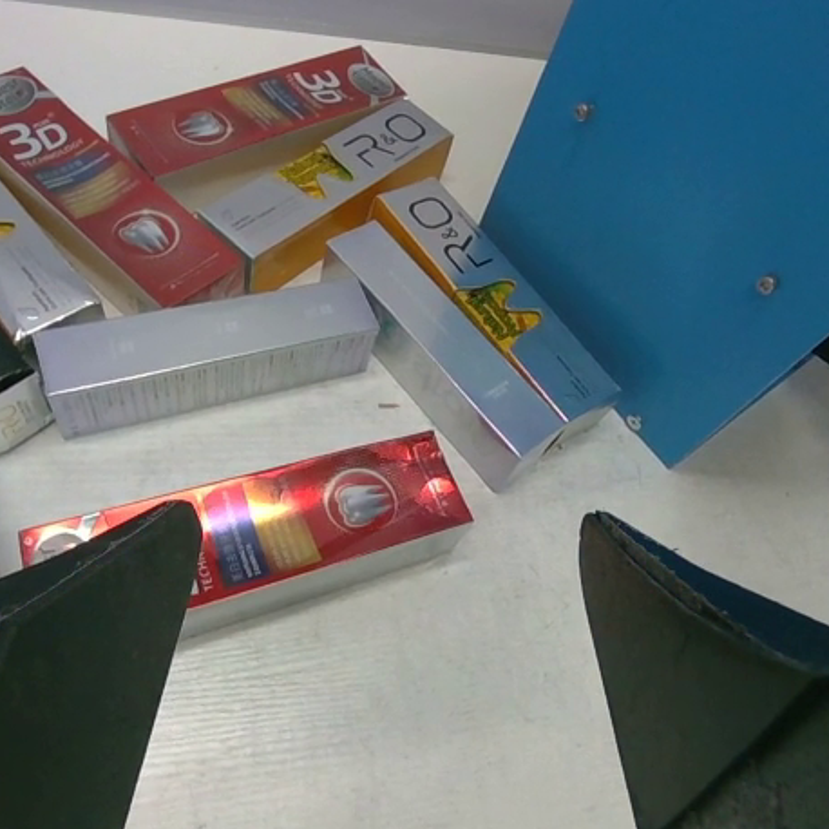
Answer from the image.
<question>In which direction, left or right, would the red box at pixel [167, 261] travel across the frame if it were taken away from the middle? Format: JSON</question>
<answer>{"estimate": "left"}</answer>
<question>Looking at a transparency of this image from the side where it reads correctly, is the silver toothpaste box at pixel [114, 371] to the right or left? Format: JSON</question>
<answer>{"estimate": "left"}</answer>
